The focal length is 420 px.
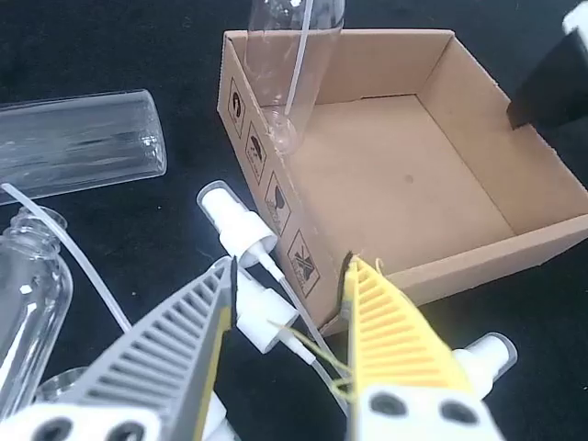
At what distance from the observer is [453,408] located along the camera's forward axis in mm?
76

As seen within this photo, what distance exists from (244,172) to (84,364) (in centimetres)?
12.8

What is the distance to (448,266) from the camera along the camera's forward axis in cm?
16.8

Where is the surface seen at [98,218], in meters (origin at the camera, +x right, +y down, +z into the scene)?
(-0.092, 0.002, 0.210)

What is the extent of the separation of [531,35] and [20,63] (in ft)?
1.624

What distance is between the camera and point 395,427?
0.071 m

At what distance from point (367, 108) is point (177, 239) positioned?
176 mm

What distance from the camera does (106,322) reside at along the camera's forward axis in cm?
18.2

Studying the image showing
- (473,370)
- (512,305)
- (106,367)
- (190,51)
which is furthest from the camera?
(190,51)

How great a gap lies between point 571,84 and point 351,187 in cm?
12.1

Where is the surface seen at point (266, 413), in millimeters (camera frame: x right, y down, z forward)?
(-7, 83, 175)

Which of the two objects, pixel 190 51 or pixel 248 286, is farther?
pixel 190 51

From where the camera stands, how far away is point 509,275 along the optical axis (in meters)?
0.249

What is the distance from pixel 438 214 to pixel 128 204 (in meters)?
0.185

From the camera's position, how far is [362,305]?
0.358 ft

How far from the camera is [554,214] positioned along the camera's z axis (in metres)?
0.241

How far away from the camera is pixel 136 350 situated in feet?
0.292

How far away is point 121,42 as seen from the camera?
30.5cm

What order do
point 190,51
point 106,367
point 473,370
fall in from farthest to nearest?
point 190,51 → point 473,370 → point 106,367

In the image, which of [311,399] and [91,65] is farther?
[91,65]

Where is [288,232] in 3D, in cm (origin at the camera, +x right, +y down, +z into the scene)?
(0.2, 0.9, 20.1)

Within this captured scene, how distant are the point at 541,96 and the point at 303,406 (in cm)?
19.0

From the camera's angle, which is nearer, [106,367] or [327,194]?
[106,367]
